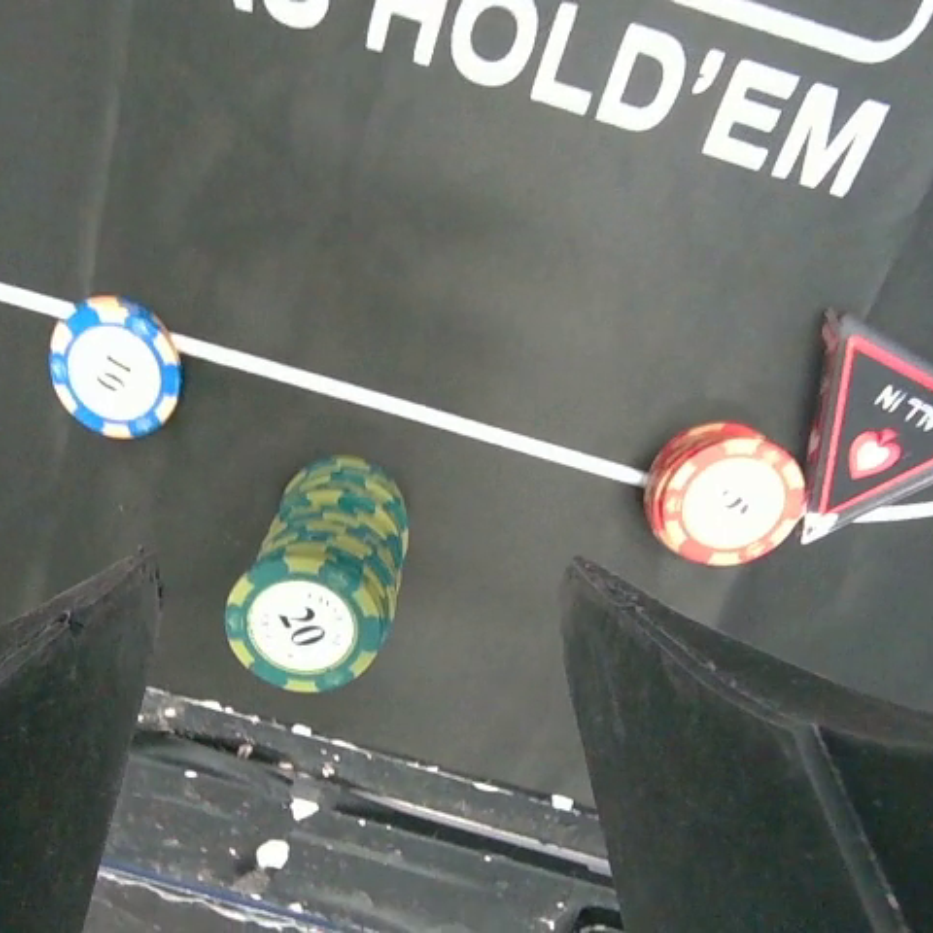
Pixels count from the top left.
The estimated width of the blue chip is 4.1 cm.
As the crow flies, the blue chip at pixel (115, 368) to the triangular marker at pixel (889, 416) is 22.9 cm.
